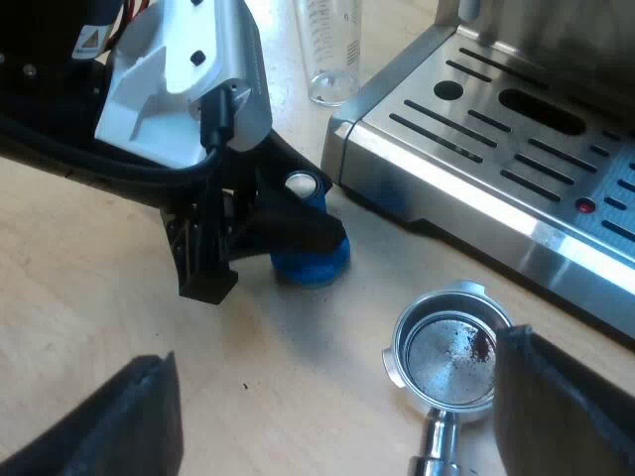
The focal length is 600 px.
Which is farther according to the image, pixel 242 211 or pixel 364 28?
pixel 364 28

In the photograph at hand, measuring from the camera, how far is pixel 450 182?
1.149ft

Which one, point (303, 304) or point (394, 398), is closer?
point (394, 398)

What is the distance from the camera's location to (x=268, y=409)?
0.34 meters

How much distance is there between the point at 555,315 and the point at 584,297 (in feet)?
0.12

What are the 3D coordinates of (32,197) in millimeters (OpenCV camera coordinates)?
(-209, -36, 435)

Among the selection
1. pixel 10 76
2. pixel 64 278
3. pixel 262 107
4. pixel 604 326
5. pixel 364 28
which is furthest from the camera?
pixel 364 28

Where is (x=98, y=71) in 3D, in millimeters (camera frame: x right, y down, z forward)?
(-99, -77, 266)

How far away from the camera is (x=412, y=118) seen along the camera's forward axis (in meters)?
0.38

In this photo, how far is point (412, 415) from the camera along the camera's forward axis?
32.9 centimetres

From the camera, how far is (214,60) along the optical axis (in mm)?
247

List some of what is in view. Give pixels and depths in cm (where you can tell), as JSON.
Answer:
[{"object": "clear measuring glass", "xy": [326, 49]}, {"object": "metal holder", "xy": [448, 349], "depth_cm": 29.8}]

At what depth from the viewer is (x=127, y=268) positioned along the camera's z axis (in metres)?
0.40

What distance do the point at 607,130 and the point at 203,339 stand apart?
0.27 meters

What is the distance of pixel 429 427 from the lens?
0.29m

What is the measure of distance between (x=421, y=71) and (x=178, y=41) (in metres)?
0.20

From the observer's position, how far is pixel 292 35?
52.3 centimetres

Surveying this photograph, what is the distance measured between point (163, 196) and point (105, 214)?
158 millimetres
